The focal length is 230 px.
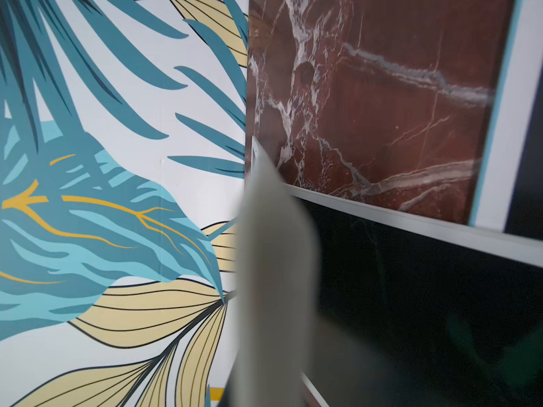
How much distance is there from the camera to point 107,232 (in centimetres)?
27.1

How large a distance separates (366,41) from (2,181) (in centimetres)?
35.6

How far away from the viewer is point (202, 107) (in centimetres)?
32.0

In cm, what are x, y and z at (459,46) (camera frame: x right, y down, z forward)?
(9.0, -7.0, 11.3)

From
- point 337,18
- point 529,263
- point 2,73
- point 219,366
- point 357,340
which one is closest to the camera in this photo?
point 529,263

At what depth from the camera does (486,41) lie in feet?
0.345

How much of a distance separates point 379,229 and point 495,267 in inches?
2.05

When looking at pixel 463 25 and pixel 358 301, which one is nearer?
pixel 463 25

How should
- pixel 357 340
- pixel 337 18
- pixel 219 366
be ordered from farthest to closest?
pixel 219 366 > pixel 337 18 > pixel 357 340

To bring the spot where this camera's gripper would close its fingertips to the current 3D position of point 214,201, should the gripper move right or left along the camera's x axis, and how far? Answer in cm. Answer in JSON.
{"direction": "left", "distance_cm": 8.0}

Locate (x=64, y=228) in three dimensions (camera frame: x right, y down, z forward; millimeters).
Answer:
(-236, 27, 250)

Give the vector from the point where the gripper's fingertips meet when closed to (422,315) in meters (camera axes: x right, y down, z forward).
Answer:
(0.080, 0.003, 0.024)

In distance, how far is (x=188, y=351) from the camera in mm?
327

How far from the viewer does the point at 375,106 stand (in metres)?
0.150

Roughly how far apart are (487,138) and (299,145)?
0.433ft

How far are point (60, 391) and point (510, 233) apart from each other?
1.388 feet

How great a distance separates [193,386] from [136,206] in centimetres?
26.0

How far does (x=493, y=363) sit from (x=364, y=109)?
0.137 m

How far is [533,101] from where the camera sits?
0.302 feet

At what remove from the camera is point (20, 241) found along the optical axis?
232 millimetres

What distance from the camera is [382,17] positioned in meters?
0.146

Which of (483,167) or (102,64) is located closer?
(483,167)

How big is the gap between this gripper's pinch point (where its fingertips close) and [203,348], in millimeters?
303

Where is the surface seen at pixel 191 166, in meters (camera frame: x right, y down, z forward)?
(-0.113, -0.049, 0.317)

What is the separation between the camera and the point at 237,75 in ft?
1.129

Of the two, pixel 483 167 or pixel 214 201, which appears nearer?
pixel 483 167

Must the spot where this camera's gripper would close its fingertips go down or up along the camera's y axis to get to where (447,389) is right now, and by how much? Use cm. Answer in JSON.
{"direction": "down", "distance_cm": 3.0}
